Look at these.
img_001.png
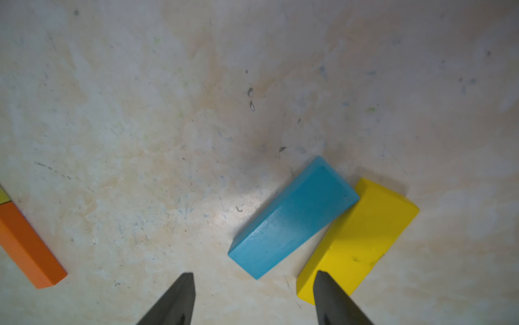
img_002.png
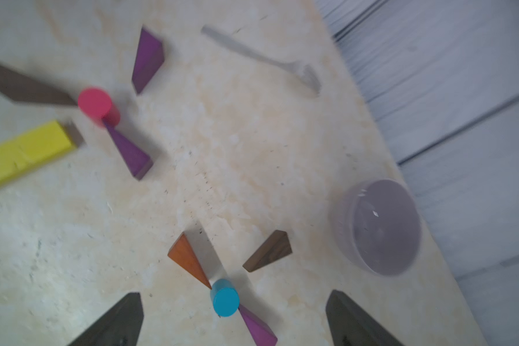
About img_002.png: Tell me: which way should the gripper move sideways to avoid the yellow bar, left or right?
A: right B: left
A
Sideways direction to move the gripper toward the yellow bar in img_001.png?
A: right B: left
A
